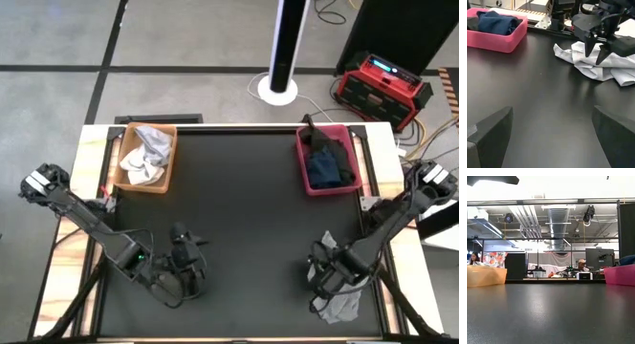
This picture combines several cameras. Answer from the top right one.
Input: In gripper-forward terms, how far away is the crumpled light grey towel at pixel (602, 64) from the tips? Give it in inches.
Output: 12.5 inches
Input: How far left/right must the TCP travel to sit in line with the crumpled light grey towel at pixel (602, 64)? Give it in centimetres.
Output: 16.4 centimetres to the right
